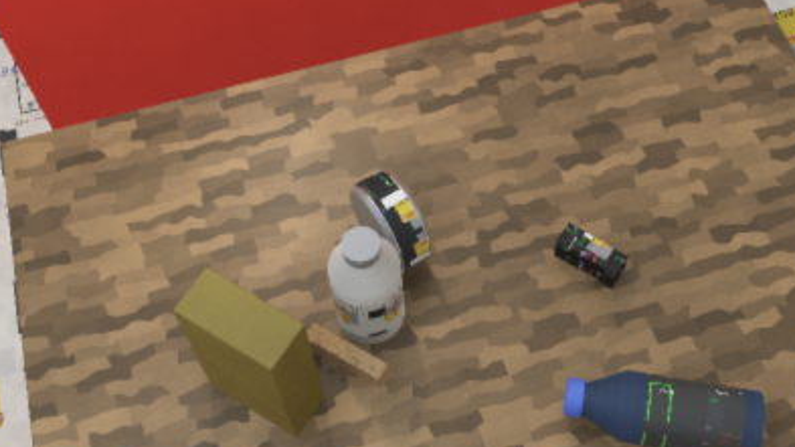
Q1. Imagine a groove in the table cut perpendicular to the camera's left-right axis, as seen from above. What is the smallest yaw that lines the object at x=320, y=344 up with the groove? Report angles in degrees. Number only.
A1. 54

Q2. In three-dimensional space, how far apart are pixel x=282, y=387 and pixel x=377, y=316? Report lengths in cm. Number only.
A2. 11.5

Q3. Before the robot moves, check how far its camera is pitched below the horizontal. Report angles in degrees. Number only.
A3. 62

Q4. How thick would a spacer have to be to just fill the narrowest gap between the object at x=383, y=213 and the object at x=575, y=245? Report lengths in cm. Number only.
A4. 10.7

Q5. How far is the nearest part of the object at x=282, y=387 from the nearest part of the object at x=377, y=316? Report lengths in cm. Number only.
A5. 5.3

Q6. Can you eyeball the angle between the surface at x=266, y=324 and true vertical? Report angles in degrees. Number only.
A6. 90

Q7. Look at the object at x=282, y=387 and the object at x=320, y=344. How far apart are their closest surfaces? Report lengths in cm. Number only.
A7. 2.8

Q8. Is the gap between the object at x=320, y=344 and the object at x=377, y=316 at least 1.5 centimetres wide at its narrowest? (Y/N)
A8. N

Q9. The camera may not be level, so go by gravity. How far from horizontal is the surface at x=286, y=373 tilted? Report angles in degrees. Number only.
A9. 90

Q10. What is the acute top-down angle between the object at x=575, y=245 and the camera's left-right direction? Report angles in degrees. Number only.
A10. 36

